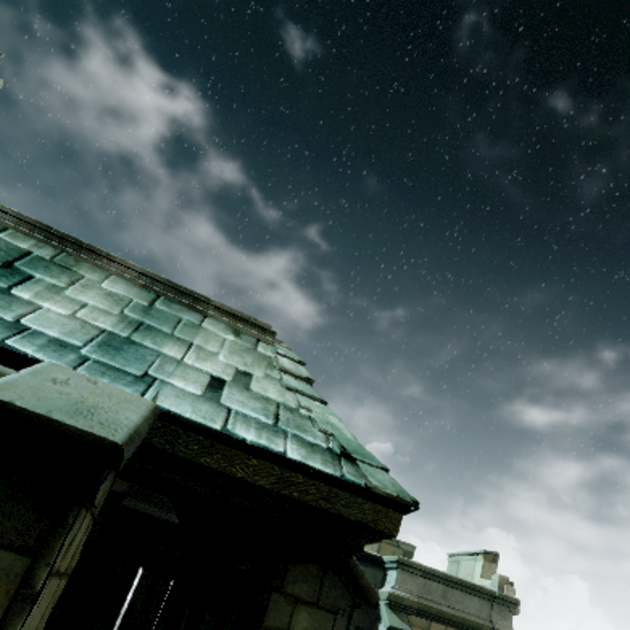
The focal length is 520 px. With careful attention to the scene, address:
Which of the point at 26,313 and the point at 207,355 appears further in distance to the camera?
the point at 207,355

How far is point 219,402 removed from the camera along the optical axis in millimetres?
3739

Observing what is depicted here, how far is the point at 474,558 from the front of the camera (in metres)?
16.6

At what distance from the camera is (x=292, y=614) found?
471cm

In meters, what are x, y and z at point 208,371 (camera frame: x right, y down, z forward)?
(-0.83, 0.47, 4.09)

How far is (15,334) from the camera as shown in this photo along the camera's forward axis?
3.39 metres

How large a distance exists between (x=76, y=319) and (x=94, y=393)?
3.77 ft

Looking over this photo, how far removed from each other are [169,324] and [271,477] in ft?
5.81

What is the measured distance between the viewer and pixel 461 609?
45.2 feet

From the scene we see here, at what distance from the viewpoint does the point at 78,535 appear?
9.47 feet

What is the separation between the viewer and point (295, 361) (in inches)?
189

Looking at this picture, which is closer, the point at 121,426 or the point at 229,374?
the point at 121,426

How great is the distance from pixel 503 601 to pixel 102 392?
15424mm

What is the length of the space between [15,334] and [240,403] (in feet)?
4.87

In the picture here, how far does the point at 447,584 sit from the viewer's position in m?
13.9

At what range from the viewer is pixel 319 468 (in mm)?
3440

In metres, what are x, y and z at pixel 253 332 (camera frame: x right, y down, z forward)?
(-0.57, 0.21, 4.97)

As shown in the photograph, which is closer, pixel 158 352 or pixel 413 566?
pixel 158 352

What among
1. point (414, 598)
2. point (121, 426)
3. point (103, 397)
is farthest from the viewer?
point (414, 598)

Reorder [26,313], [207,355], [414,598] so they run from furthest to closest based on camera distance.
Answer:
[414,598] → [207,355] → [26,313]

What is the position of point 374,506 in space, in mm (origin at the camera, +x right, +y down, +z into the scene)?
(421, 1368, 3471)

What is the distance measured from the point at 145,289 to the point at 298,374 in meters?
1.57

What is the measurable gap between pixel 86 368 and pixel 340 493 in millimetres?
1847
